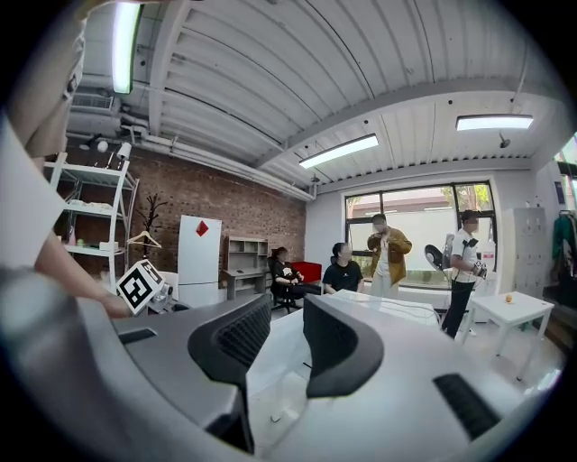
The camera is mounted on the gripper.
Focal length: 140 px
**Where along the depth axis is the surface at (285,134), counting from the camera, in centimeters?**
192.9 cm

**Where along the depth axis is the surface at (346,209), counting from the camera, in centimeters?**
362.7 cm

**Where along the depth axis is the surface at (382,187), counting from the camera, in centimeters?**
279.8 cm

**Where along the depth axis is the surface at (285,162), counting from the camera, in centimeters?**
277.0 cm

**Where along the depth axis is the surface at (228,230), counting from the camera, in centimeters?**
250.4 cm

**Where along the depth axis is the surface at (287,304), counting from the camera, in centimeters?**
226.8 cm

